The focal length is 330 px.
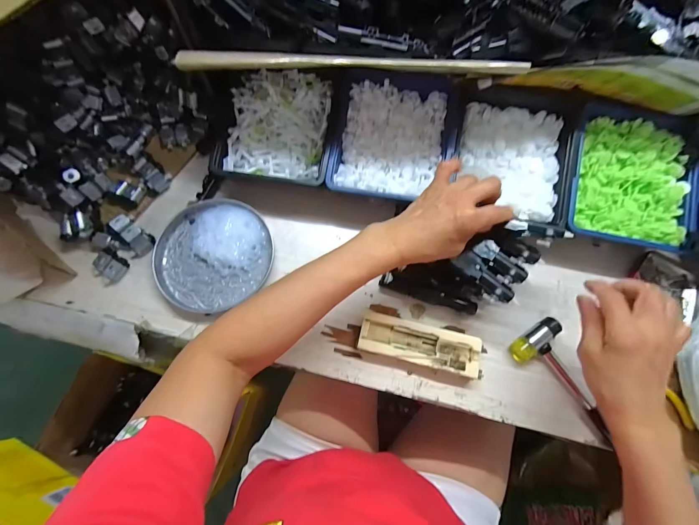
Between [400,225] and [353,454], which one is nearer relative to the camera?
[400,225]

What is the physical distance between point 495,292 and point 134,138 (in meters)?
0.497

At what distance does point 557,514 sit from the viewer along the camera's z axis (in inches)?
24.87

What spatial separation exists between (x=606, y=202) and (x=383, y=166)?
0.911ft

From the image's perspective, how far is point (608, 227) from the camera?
0.402 metres

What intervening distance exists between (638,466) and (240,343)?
0.343m

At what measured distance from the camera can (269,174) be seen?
417 mm

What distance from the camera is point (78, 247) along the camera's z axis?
0.427 metres

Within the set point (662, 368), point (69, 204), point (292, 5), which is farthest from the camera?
point (69, 204)

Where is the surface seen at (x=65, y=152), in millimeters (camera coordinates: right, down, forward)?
(-365, -141, 422)

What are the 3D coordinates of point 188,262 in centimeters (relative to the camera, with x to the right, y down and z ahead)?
(-20.8, 0.0, 42.5)

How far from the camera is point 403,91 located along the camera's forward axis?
1.407ft

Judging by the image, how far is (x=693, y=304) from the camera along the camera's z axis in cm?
40.6

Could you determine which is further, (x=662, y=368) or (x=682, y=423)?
(x=682, y=423)

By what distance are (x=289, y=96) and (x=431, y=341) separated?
1.152 feet

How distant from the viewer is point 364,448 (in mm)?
475

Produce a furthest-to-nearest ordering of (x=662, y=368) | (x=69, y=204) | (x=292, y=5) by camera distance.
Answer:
(x=69, y=204), (x=292, y=5), (x=662, y=368)

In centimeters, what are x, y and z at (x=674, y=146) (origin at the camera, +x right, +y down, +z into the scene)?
(39.4, -14.0, 39.7)

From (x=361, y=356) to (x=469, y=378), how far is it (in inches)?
5.07

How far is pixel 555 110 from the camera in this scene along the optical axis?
41.1 cm

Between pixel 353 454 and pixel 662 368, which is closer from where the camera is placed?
pixel 662 368

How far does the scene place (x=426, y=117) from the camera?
0.425m

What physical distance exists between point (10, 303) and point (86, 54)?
321 mm
